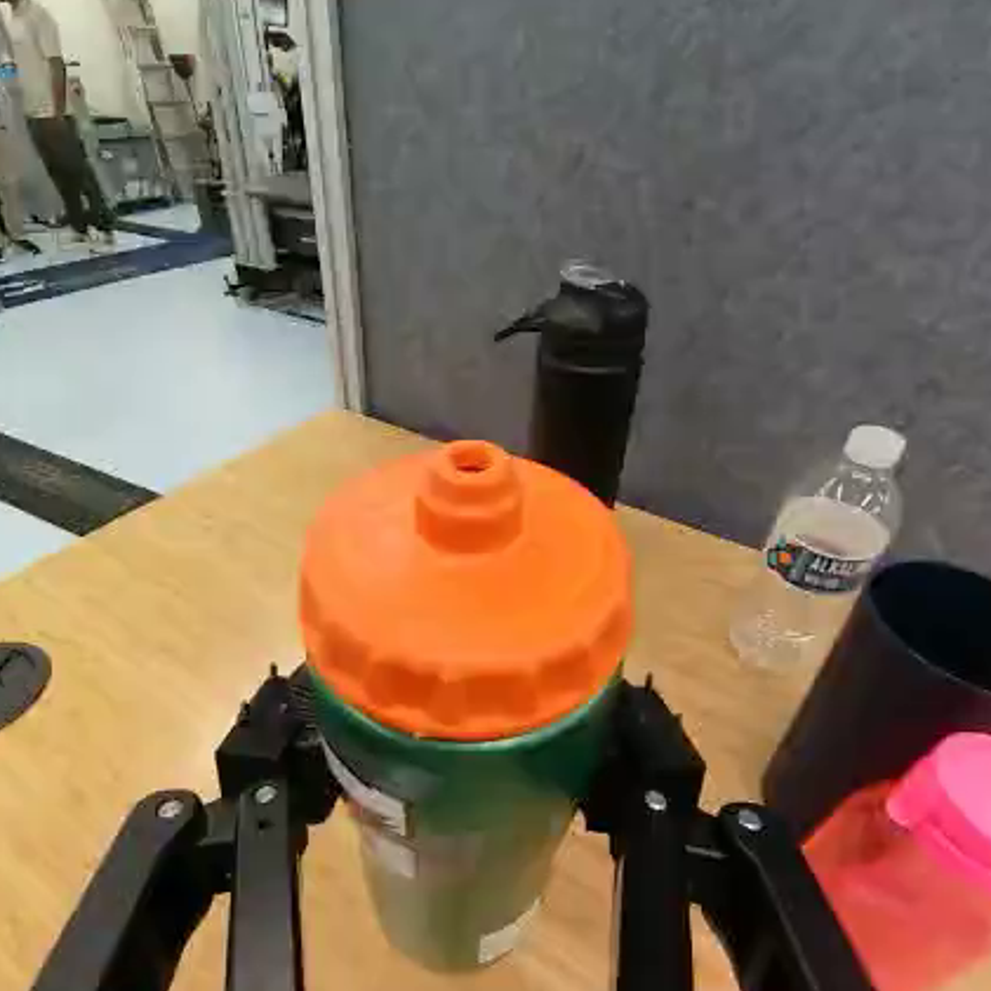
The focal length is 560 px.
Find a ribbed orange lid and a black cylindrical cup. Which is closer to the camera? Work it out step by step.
Ribbed orange lid: pixel (467, 575), depth ≈ 9.7 cm
Black cylindrical cup: pixel (895, 676), depth ≈ 24.2 cm
Depths: 9.7 < 24.2
Closer: ribbed orange lid
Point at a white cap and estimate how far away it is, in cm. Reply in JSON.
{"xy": [874, 446], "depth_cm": 32.1}
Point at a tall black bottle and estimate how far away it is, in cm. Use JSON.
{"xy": [592, 323], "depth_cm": 34.5}
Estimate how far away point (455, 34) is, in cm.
47.7
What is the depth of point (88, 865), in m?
0.314
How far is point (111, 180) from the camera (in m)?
5.508
